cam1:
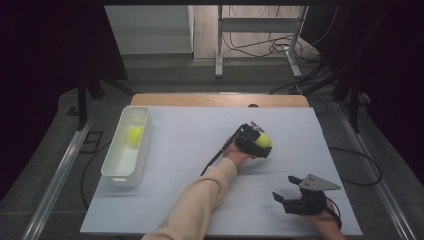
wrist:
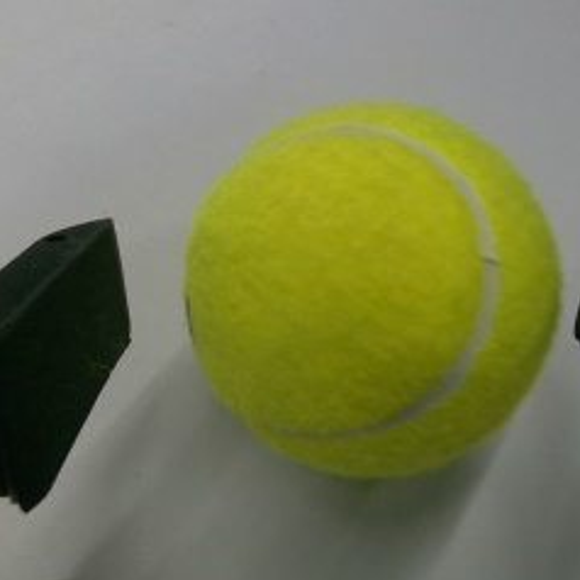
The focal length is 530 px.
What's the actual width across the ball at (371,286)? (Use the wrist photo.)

Looks like 57 mm.

